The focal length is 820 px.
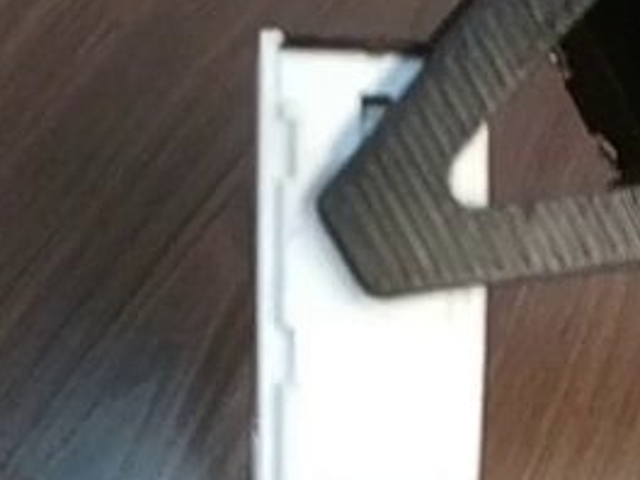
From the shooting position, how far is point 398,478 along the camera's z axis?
0.100 meters

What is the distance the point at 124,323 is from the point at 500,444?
0.425ft

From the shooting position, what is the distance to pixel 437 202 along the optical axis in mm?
94

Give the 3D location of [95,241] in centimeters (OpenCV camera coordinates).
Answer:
(-7.7, 0.0, 27.6)

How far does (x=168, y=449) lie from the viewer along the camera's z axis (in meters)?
0.242

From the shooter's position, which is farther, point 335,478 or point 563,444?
point 563,444

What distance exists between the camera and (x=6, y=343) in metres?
0.252

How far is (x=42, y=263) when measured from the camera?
0.268 m

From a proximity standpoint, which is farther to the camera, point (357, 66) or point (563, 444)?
point (563, 444)

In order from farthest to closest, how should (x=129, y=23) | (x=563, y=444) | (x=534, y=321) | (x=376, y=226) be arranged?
(x=129, y=23) → (x=534, y=321) → (x=563, y=444) → (x=376, y=226)

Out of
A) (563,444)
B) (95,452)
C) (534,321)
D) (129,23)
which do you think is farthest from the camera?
(129,23)

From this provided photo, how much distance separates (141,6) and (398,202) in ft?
0.902

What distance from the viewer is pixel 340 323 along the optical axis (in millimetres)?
99

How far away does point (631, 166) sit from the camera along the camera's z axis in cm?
13.8

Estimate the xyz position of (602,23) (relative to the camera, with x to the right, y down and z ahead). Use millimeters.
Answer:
(48, -38, 132)

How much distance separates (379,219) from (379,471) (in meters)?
0.032

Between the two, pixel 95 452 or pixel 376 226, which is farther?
pixel 95 452

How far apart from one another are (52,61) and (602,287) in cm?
23.3

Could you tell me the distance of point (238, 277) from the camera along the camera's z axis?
27.6 cm

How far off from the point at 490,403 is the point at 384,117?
0.189 m

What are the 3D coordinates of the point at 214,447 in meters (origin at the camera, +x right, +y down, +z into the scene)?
(-0.032, 0.063, 0.244)

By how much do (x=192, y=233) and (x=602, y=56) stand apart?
17.7 cm

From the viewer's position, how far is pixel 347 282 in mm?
99
